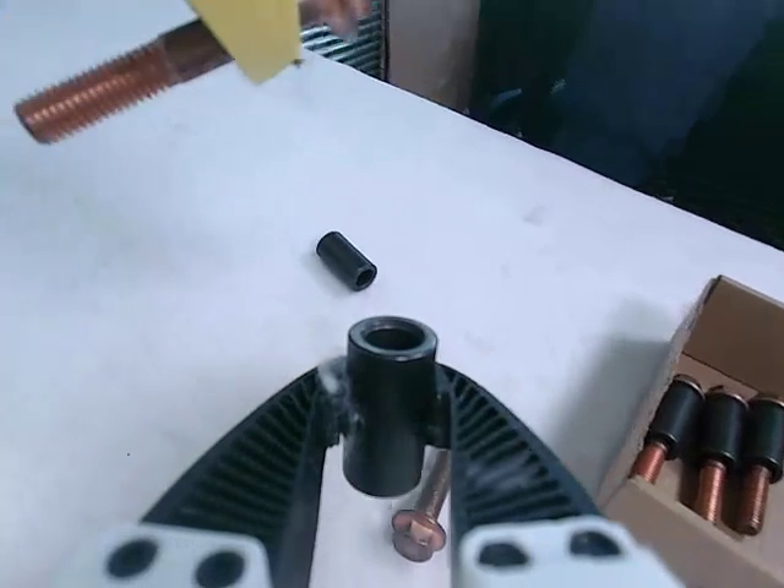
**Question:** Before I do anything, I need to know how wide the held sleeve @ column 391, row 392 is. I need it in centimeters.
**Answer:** 1.9cm

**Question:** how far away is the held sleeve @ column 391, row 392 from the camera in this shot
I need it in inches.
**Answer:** 4.6in

